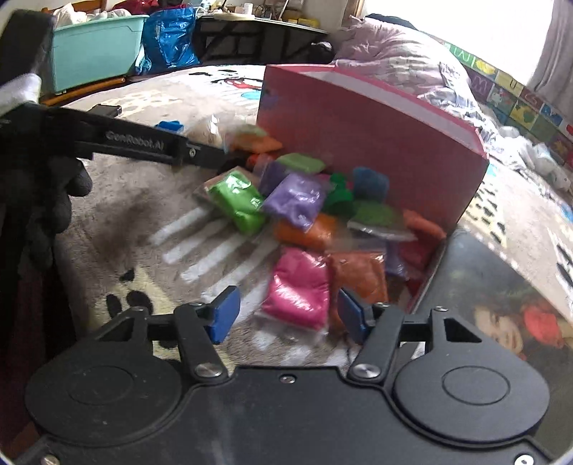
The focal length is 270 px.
Question: The purple bag at (295, 200) or the red box at (362, 136): which one is nearer the camera?
Answer: the purple bag

Question: Is pixel (388, 279) in front of the teal bin at (93, 54), as seen from the camera? Yes or no?
Answer: yes

Question: What is the depth value of the pink bag at (299, 286)? (in centimetres)
Answer: about 17.7 centimetres

